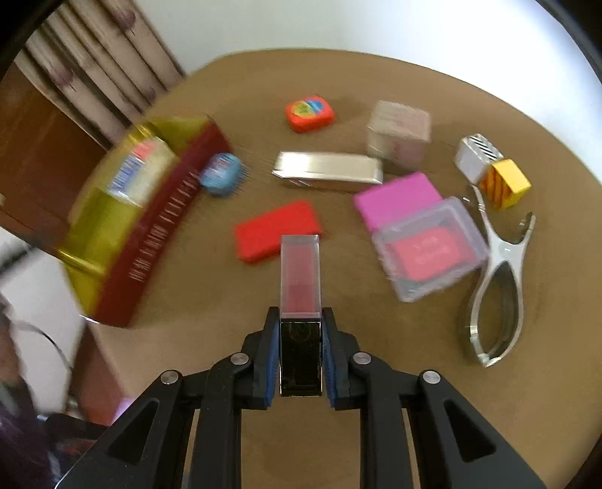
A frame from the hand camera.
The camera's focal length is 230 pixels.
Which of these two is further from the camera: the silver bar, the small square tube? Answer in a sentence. Seen from the camera, of the silver bar and the small square tube the further one is the silver bar.
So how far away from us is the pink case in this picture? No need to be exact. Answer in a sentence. The estimated depth of the pink case from the camera is 6 in.
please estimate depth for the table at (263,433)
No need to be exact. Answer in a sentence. The distance between the lens and the table is 5 in.
